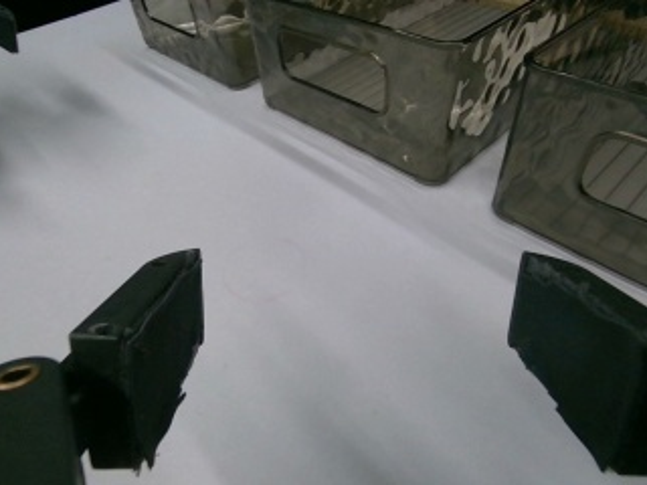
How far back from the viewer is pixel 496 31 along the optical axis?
7.65 inches

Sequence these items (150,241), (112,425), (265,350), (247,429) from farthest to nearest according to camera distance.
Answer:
(150,241) > (265,350) > (247,429) > (112,425)

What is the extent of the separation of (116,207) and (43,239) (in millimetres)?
41

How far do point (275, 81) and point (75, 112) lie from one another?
6.58 inches

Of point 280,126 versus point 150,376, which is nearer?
point 150,376

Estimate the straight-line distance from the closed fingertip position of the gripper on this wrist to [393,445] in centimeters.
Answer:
7.2

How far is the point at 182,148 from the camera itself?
0.283 metres

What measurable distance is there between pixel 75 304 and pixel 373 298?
13.7 centimetres

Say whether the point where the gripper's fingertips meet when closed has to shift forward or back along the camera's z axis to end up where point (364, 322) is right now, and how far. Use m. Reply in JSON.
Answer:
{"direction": "forward", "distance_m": 0.068}

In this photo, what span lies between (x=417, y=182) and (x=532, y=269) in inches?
5.93

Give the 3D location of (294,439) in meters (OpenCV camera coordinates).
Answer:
(-0.010, 0.068, 0.151)

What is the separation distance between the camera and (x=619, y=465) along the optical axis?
0.226ft

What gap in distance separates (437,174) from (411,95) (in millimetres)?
43

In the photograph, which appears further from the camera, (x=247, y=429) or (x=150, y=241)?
(x=150, y=241)

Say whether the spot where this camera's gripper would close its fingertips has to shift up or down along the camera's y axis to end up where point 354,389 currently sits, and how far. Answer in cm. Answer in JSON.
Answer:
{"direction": "down", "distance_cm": 4.7}

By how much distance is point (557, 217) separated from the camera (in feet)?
0.627

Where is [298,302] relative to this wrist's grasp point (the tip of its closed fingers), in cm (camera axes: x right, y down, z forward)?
(-1.7, 1.9, 7.8)

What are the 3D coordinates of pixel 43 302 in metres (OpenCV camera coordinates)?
(-0.133, 0.028, 0.204)

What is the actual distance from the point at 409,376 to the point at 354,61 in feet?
0.841

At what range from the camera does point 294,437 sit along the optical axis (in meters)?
0.151

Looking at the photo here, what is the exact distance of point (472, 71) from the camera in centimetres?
19.8

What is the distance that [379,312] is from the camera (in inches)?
7.22

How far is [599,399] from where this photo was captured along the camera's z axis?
0.073 m

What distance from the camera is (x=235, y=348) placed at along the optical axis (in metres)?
0.178

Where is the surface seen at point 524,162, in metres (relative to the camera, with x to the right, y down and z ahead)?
(0.085, -0.034, 0.188)

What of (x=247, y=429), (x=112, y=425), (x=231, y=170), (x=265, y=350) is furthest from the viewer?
(x=231, y=170)
